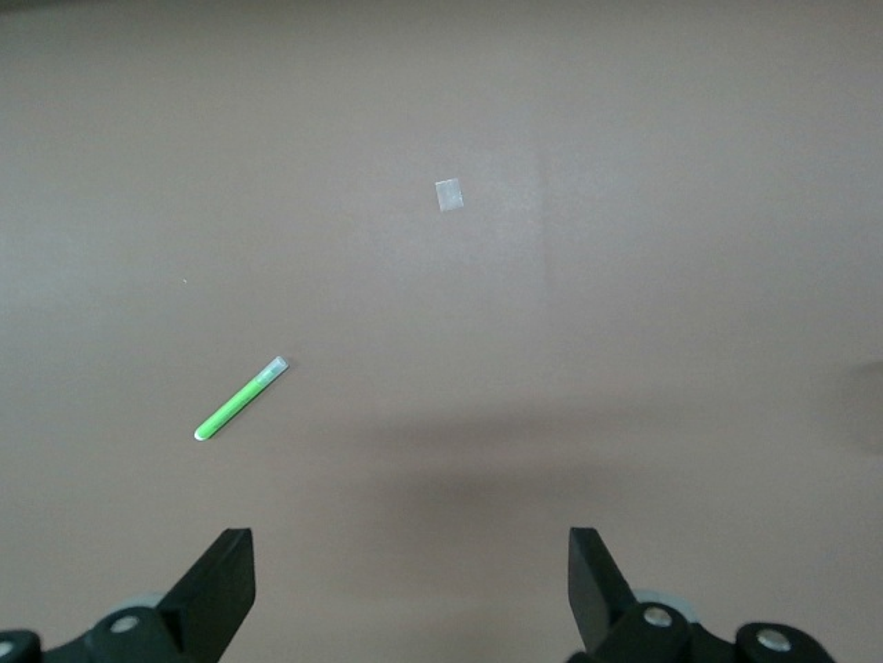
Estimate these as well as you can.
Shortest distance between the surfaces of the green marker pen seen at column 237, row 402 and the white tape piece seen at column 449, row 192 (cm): 23
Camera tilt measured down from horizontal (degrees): 82
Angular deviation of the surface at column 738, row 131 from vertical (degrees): 90
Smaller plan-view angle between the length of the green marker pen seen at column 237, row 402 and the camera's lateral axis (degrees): 41
